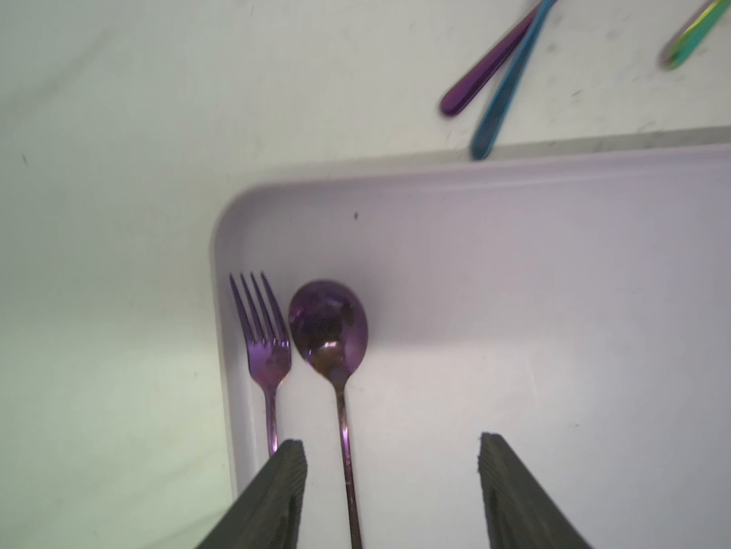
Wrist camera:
If someone looks at this photo as it is, which side, left or right, should they search for the tray at x=582, y=296?
right
Suppose the tray at x=582, y=296 gets nudged to the left in the picture; would it end up more centred?
yes
